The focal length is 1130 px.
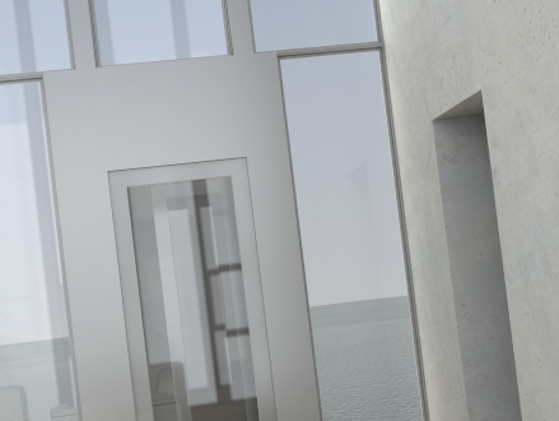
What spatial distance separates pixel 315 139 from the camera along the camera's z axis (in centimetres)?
677

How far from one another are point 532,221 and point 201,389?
266 centimetres

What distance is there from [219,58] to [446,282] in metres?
1.89

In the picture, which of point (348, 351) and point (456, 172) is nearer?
point (456, 172)

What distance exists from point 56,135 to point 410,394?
2570 mm

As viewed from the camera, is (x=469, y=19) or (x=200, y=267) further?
(x=200, y=267)

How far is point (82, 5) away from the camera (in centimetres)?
657

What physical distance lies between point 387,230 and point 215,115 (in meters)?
1.23

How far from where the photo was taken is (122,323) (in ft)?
21.2

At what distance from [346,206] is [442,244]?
951 mm

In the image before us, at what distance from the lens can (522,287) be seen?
4.73m

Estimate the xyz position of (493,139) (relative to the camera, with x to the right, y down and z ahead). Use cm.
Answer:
(93, -31, 491)

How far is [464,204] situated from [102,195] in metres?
2.07

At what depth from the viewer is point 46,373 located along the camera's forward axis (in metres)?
6.50

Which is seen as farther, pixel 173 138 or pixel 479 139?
pixel 173 138

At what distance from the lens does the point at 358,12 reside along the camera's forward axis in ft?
22.5

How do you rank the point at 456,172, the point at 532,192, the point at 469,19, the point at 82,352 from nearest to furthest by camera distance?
the point at 532,192 → the point at 469,19 → the point at 456,172 → the point at 82,352

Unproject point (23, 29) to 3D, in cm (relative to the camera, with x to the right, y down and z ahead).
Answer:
(-148, -104, 664)

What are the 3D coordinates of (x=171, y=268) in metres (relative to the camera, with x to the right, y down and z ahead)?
(-0.62, 0.34, 6.54)

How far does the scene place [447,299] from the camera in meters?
5.97

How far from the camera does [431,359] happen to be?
6.49 m

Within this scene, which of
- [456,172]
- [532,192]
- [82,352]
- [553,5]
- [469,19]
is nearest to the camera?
[553,5]

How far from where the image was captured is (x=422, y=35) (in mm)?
5922
